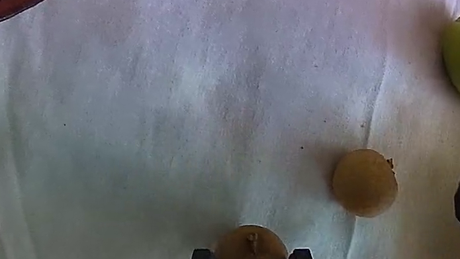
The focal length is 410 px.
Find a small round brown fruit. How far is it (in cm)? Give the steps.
Location: (365, 185)
Endpoints: (364, 149), (364, 216)
Size in the image = 216 - 149 = 67 px
Real size ≈ 2.5 cm
Depth = focal length × real size / size in the image = 410 × 2.5 / 67 = 15.3 cm
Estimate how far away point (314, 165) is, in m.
0.153
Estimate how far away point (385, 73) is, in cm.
15.9
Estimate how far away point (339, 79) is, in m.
0.153
